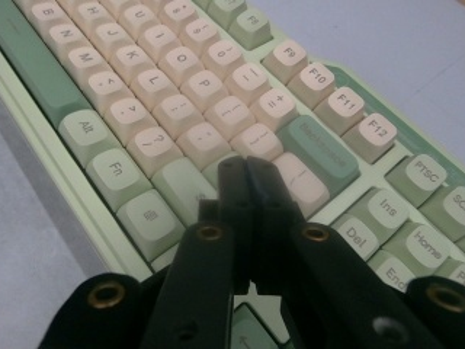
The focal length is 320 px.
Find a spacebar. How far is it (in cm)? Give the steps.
Position in the image: (48, 83)
Endpoints: (12, 66), (44, 44)
Apparent size = sqrt((44 - 12)^2 + (66 - 44)^2) = 39 px
Physical size: about 1.8 cm
Distance from the camera = focal length * physical size / apparent size = 320 * 1.8 / 39 = 14.8 cm
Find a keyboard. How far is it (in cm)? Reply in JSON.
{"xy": [151, 87], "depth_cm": 14.3}
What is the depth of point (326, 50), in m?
0.228
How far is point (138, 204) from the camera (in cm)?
11.5
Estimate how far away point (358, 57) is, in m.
0.231
